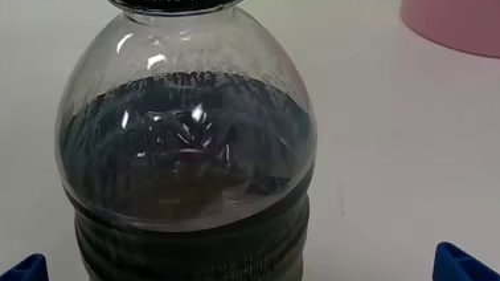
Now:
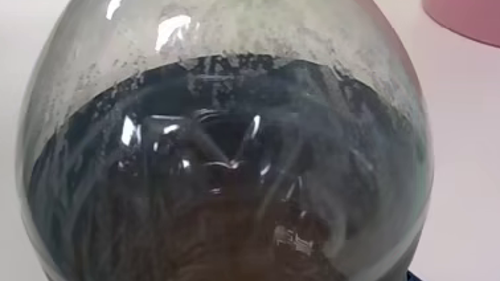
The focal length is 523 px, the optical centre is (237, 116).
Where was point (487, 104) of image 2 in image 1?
[449, 102]
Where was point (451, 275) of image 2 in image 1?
[409, 240]
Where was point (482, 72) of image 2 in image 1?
[447, 74]
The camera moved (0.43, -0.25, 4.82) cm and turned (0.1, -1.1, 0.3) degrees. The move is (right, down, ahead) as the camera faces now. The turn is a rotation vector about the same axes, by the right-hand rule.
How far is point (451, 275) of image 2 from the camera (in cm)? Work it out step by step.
Match in image 1: (409, 240)
Lens distortion: small
Corrected for the turn = (409, 240) rotated by (-0.1, 1.1, -0.3) degrees = (421, 241)
Parallax in y = 241 - 275 = -34 px
Pixels from centre = 241 - 116 = 125 px
Depth = (focal length * move down - pixels from centre * move ahead) / parallax = (523 * (-0.25) - 125 * 4.82) / (-34) = (-130.75 - 602.5) / (-34) = -733.25 / (-34) = 21.6 cm
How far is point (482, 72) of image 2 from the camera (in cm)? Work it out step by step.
Match in image 1: (447, 74)
Lens distortion: small
Corrected for the turn = (447, 74) rotated by (-0.1, 1.1, -0.3) degrees = (458, 73)
Parallax in x = 458 - 482 = -24 px
Pixels from centre = 458 - 237 = 221 px
Depth = (focal length * move right - pixels from centre * move ahead) / parallax = (523 * 0.43 - 221 * 4.82) / (-24) = (224.89 - 1065.22) / (-24) = -840.33 / (-24) = 35.0 cm
